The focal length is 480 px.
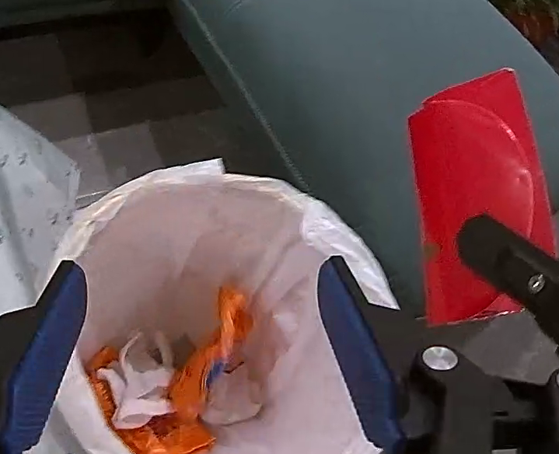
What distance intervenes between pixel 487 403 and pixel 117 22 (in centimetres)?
122.1

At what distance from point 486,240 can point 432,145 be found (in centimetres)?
5.1

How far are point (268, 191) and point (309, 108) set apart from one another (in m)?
0.267

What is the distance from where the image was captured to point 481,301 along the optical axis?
0.169 m

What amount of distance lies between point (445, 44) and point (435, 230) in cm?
69.2

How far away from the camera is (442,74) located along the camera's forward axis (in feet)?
2.320

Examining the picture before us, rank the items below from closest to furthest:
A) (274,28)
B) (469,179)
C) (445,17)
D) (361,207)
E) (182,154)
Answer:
(469,179), (361,207), (274,28), (445,17), (182,154)

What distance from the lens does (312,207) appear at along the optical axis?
0.385 metres

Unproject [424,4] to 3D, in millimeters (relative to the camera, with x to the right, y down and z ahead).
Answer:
(288, -400, 802)

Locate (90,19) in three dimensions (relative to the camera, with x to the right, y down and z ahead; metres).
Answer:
(-0.466, -0.512, 1.047)

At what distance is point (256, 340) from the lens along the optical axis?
48.6 cm

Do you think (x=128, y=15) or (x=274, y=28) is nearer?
(x=274, y=28)

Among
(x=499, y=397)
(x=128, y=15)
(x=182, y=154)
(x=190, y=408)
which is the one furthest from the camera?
(x=128, y=15)

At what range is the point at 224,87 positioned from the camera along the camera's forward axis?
2.400 ft

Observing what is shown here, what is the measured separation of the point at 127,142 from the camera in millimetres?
926

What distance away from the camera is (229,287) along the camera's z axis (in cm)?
47.1

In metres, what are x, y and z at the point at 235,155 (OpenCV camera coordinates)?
(-0.094, -0.153, 1.010)

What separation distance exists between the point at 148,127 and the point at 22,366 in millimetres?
943

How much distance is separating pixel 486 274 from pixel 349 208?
436 mm

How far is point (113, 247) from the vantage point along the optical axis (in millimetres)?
341

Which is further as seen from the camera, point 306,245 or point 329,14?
point 329,14

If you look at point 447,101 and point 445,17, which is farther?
point 445,17

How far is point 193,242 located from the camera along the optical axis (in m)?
0.429
